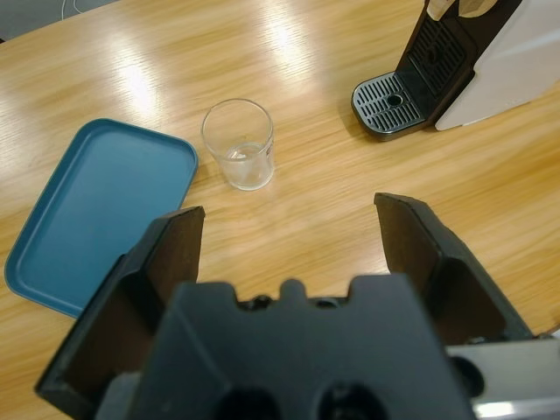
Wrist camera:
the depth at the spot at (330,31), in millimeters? The camera is 399 mm from the spot at (330,31).
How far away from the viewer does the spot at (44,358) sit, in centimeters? The camera is 28.1 cm from the spot at (44,358).
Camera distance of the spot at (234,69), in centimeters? 38.0 cm.
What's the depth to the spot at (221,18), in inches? 15.9 in or so.
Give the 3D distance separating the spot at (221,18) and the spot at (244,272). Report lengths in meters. It's about 0.397 m.
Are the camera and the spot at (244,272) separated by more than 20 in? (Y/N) N
